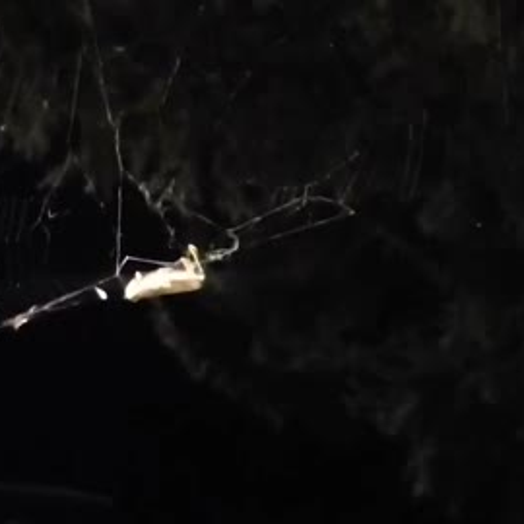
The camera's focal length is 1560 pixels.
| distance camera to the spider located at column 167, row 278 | 38 centimeters |
